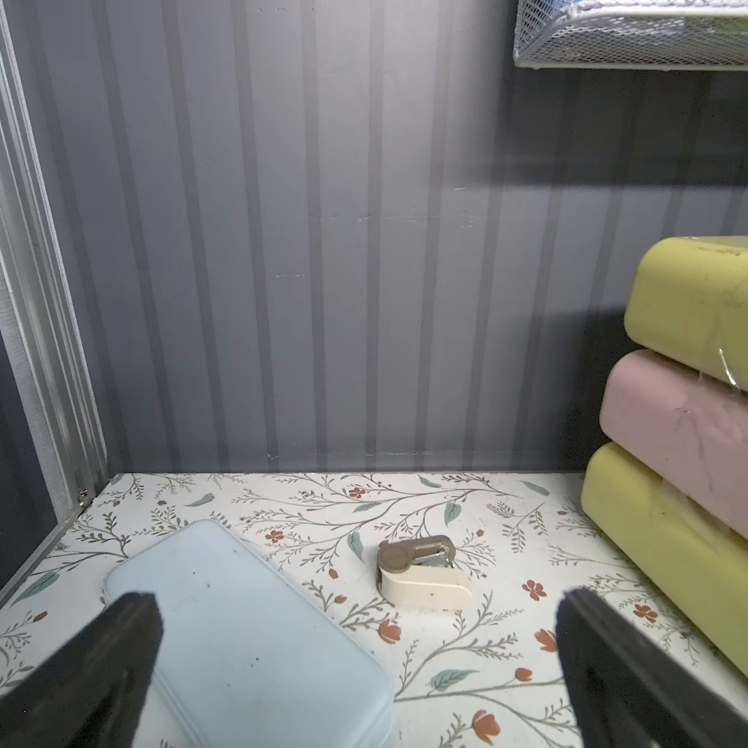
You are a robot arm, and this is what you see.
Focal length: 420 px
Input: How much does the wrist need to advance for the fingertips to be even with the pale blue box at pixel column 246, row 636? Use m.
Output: 0.096 m from the fingertips.
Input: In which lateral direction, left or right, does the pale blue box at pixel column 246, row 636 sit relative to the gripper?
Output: Left!
